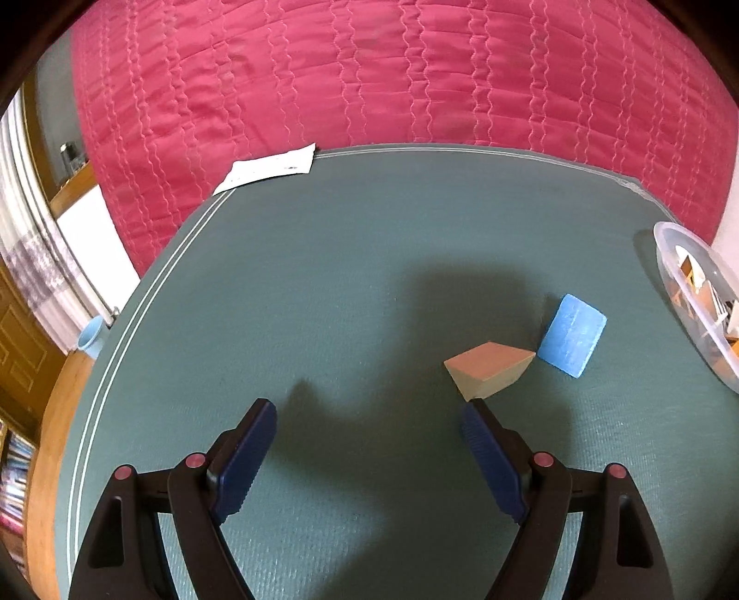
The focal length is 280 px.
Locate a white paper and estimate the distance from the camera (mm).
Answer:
(268, 171), 339 mm

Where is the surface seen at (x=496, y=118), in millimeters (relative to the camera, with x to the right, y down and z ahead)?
(197, -323, 329)

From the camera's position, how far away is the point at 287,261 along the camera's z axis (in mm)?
205

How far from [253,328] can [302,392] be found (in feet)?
0.19

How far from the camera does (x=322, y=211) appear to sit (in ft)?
0.82

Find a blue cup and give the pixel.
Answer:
[90,339]

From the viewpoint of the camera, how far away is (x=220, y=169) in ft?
1.32

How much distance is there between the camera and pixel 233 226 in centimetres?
25.7

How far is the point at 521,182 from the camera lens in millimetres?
273

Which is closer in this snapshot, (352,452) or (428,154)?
(352,452)

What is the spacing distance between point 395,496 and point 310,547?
42 mm

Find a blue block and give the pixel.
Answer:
(573,335)

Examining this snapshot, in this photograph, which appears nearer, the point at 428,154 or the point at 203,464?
the point at 203,464

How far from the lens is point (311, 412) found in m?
0.13

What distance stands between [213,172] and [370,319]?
464 millimetres

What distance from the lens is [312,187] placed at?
291 mm

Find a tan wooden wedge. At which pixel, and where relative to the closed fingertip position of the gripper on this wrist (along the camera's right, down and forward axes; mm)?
(490, 369), offset (53, -14, -14)

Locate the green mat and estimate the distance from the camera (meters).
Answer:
(351, 277), 0.185 meters

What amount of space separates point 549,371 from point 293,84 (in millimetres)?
478

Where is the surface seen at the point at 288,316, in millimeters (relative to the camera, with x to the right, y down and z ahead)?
(-50, -4, 168)

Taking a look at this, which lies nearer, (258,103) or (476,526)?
(476,526)

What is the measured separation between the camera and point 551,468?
6.2cm

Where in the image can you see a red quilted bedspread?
(416, 79)
